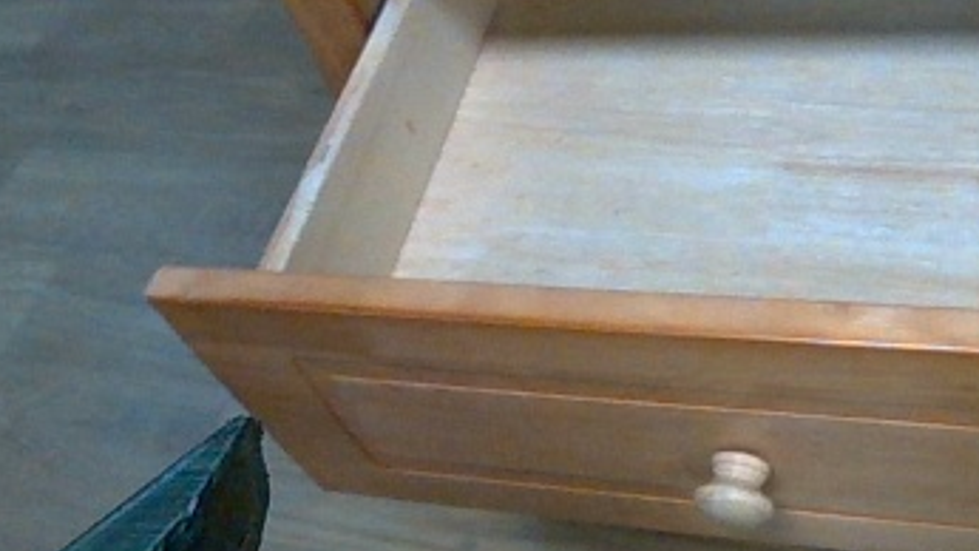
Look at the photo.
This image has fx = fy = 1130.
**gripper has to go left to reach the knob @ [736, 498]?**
no

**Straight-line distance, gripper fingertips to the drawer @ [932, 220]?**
Approximately 35.2 cm.

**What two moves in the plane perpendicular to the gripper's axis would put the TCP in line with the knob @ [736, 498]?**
It's 2.8 cm right and 18.0 cm down.

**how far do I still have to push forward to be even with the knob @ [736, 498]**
Close to 17.3 cm.

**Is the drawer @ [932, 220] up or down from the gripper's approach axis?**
It's down in the gripper's frame.

